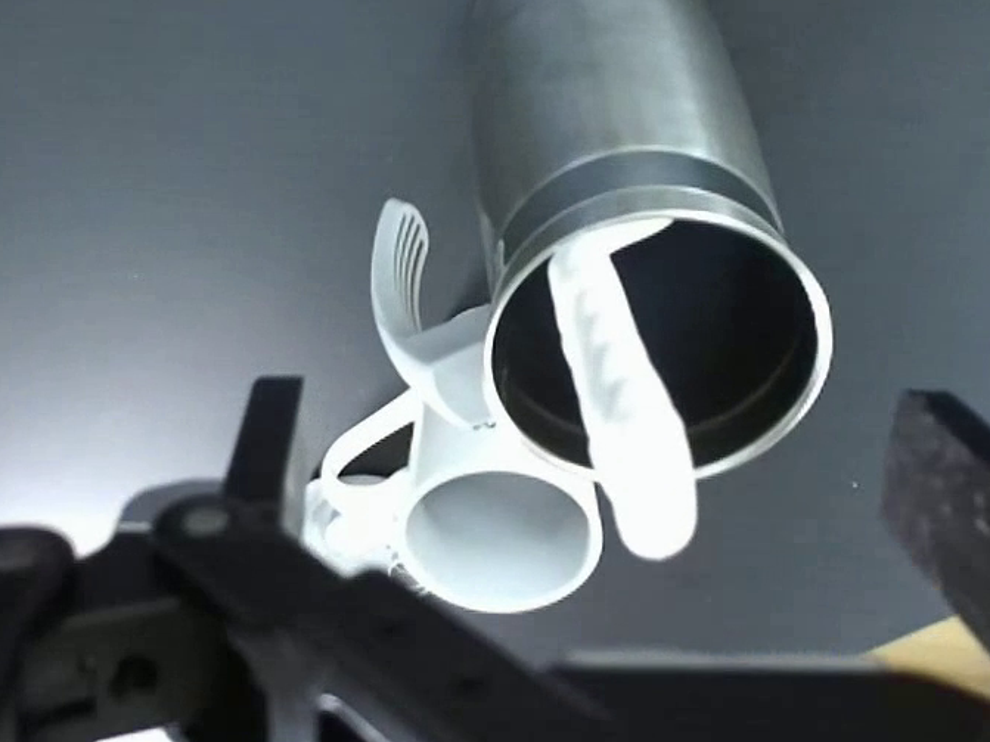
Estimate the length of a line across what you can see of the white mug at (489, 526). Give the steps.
Actual size ≈ 13.5 cm
Endpoints: (323, 458), (593, 568)
Size in pixels = sqrt((593 - 323)^2 + (568 - 458)^2) = 292 px
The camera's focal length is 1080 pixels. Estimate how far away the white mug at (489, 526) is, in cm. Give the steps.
Depth = focal length * actual size / size in pixels = 1080 * 13.5 / 292 = 49.9 cm
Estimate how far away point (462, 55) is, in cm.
47.4
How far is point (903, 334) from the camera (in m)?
0.537
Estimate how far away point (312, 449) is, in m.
0.606
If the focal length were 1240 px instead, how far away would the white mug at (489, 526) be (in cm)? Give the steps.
Depth = focal length * actual size / size in pixels = 1240 * 13.5 / 292 = 57.3 cm
